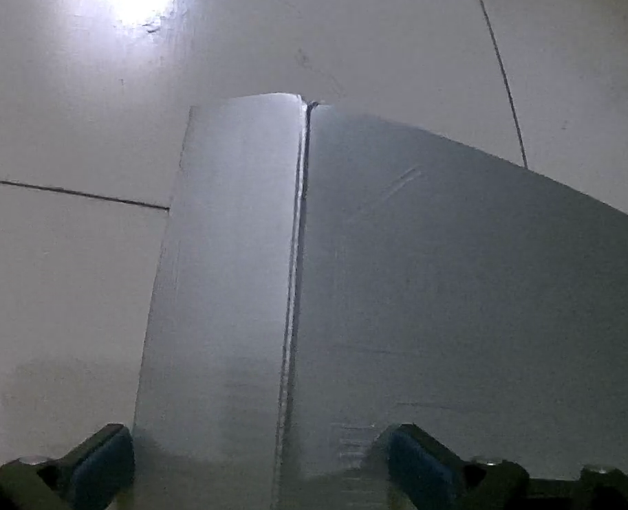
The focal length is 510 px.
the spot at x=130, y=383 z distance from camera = 7.0 inches
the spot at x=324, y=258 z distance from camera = 6.8 inches
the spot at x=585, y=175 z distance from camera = 12.8 inches
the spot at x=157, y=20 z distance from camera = 9.9 inches
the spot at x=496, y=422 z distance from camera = 7.1 inches
